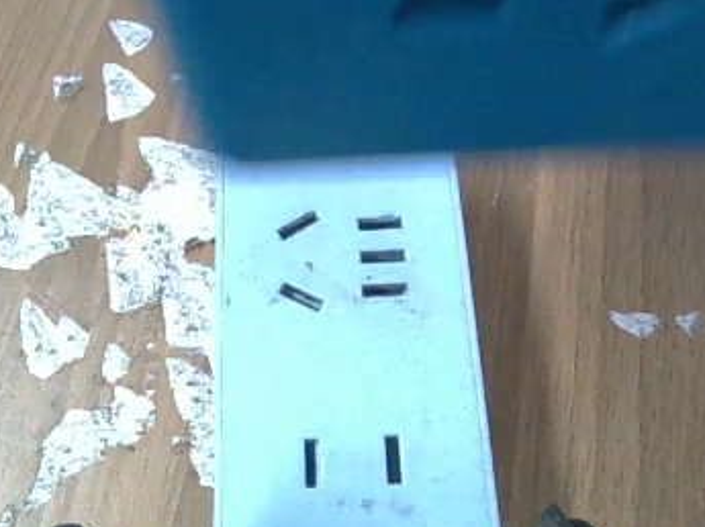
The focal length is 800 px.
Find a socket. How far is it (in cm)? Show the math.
Location: (356, 474)
Edges: (219, 368), (479, 368)
Span in pixels = 479 - 219 = 260 px
Actual span: about 4.2 cm
Depth = focal length * actual span / span in pixels = 800 * 4.2 / 260 = 12.9 cm
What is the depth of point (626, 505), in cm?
14.6
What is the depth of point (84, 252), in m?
0.174
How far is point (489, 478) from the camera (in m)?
0.123
